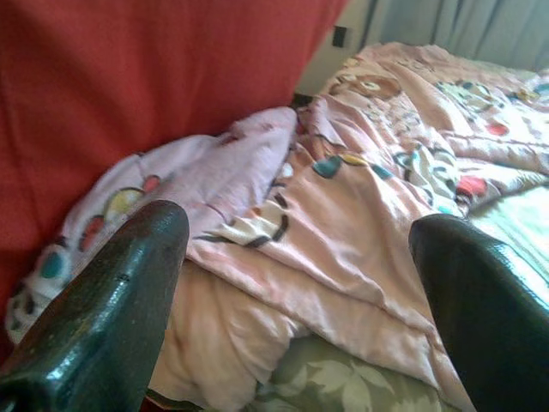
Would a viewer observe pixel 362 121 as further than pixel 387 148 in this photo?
Yes

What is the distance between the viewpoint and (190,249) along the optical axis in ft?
1.205

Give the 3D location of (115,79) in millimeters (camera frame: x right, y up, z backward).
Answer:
(-169, 138, -360)

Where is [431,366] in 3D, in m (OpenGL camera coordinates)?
(0.163, -0.162, -0.354)

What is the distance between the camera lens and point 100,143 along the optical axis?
41.3cm

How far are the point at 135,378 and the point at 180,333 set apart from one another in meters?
0.310

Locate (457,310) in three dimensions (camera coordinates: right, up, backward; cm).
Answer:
(4.2, -2.3, -7.8)

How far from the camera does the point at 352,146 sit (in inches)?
26.15

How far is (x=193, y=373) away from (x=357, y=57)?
44.43 inches

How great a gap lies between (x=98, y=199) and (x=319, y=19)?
0.515 metres

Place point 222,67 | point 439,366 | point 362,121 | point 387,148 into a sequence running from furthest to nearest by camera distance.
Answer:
point 362,121
point 387,148
point 222,67
point 439,366

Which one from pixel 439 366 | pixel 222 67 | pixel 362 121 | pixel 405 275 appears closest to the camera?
pixel 439 366

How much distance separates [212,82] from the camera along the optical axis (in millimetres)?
510

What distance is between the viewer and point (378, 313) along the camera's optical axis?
37.4 cm

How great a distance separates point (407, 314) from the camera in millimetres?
372

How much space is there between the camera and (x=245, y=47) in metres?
0.507

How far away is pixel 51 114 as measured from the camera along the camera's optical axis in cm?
32.3

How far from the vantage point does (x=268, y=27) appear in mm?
518

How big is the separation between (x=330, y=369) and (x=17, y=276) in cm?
36.4

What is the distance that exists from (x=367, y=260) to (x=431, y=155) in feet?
0.953

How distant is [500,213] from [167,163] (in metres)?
0.562

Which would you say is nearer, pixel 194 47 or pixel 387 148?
pixel 194 47

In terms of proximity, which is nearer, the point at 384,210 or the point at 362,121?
the point at 384,210
